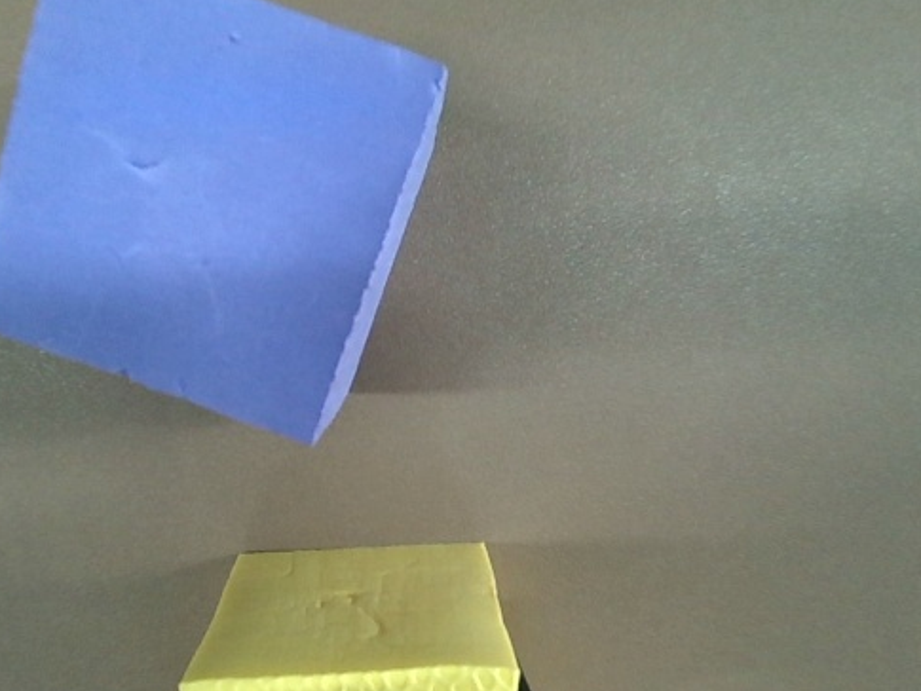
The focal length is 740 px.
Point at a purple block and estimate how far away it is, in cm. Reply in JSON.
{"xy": [217, 152], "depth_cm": 10.7}
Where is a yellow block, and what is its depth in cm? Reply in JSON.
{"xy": [352, 680], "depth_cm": 12.4}
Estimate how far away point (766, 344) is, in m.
0.173
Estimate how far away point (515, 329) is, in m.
0.172
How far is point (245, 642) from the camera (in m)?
0.136
